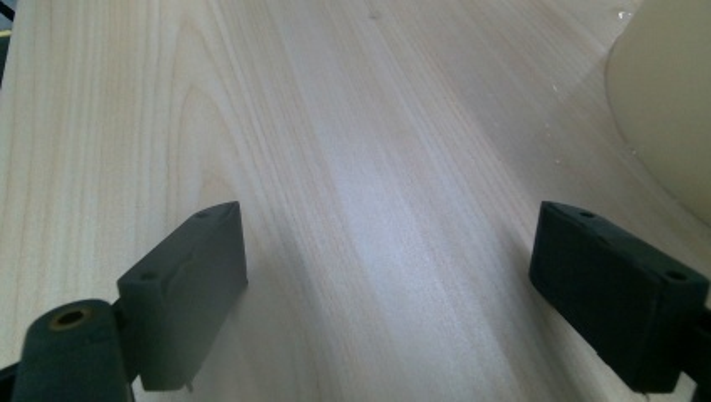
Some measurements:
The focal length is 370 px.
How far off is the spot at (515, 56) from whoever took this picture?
14.6 centimeters
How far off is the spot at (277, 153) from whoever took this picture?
12.3 centimeters
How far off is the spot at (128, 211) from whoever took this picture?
11.2 centimeters
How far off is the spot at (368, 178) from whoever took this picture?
11.8 centimeters
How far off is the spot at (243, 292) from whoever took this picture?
10.2 centimeters
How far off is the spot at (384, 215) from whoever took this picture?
11.2 centimeters
